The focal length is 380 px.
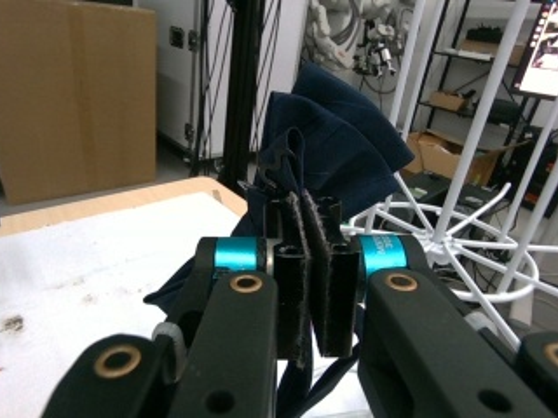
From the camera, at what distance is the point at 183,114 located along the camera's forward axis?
2.43m

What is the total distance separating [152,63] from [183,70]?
1.062ft

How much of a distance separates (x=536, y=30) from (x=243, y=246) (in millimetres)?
1680

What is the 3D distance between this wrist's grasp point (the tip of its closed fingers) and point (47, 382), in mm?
331

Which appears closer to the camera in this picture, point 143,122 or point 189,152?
point 143,122

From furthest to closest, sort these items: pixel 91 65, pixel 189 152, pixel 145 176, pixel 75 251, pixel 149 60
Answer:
pixel 189 152, pixel 145 176, pixel 149 60, pixel 91 65, pixel 75 251

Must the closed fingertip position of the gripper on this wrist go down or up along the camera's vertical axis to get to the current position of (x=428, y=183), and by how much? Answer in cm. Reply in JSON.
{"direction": "up", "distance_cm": 11.9}

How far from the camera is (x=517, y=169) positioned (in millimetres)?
2409

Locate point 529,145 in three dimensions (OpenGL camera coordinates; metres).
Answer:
(1.514, 0.386, -2.363)

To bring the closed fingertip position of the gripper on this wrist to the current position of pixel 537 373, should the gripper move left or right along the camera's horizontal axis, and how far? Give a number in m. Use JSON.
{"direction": "right", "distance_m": 0.033}

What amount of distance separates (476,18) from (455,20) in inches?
5.96

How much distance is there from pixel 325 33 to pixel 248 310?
300.9cm

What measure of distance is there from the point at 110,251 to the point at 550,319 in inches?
68.58

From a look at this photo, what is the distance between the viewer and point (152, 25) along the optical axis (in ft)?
6.29

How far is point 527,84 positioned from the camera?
1.41 m

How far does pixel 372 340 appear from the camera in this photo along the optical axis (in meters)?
0.07

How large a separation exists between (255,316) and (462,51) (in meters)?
3.19

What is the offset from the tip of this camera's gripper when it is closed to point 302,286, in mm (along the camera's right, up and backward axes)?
(2, -10, 30)

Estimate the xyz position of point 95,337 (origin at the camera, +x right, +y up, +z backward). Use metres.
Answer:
(-0.187, -0.130, -0.374)

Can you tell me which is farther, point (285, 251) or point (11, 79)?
point (11, 79)

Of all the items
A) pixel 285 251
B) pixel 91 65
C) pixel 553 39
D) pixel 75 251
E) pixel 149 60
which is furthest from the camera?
pixel 149 60

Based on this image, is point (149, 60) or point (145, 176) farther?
point (145, 176)

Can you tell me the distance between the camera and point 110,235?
0.54 metres

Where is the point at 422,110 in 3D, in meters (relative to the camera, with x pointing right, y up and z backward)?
(1.166, 0.802, -3.138)

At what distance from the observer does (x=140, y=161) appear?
7.239 feet

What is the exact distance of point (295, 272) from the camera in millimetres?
82

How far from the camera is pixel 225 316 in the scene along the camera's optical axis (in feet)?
0.20
